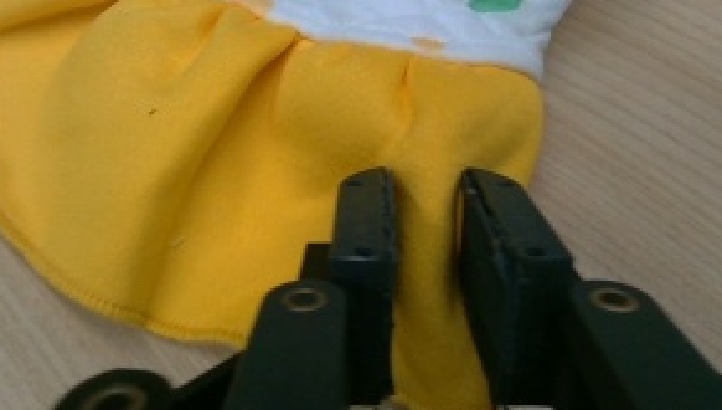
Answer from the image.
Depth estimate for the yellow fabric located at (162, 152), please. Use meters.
Approximately 0.10 meters.
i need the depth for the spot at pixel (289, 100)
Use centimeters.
Approximately 10 centimeters.
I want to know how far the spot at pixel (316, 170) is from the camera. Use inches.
Approximately 4 inches.
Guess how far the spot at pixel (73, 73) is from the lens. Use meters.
Approximately 0.12 meters.
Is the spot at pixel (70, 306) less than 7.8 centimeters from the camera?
No.
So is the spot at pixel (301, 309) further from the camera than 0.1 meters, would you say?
No.
